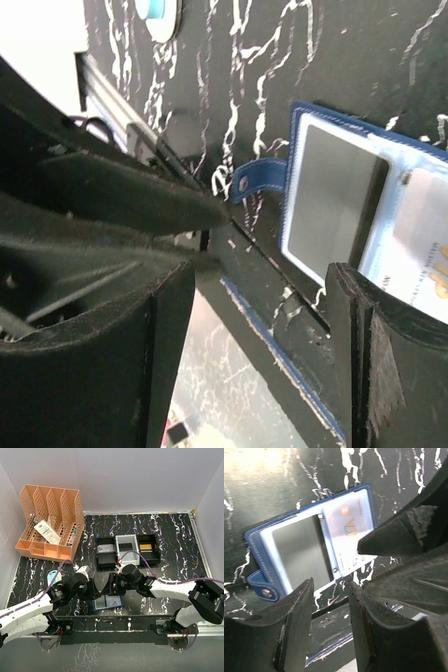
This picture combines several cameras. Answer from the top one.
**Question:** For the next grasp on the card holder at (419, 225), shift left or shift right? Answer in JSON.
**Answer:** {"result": "right"}

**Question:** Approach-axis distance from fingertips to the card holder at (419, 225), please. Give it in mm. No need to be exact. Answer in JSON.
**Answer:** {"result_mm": 19}

